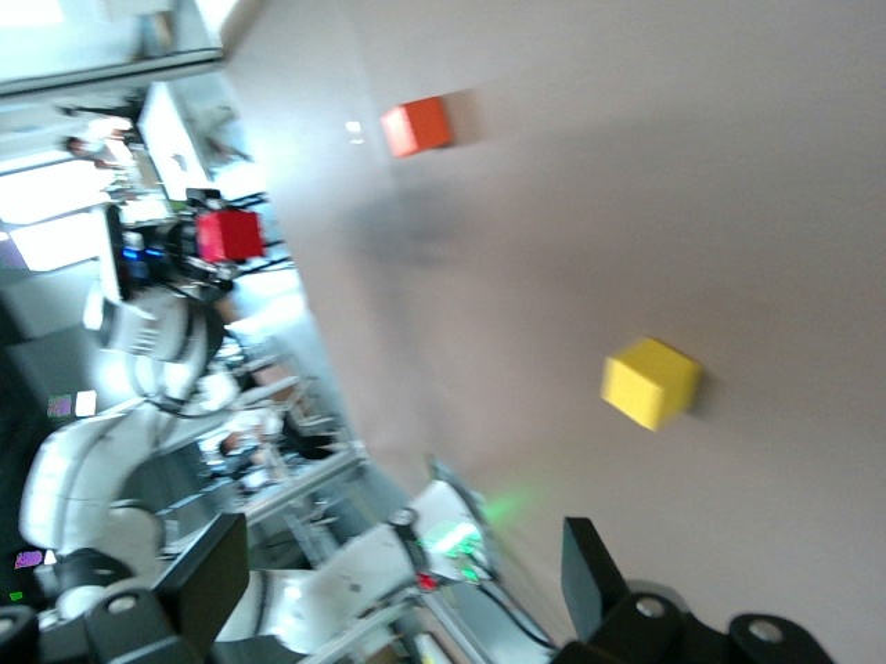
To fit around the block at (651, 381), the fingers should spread 7.9 cm.
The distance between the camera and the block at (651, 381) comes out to 42.4 cm.
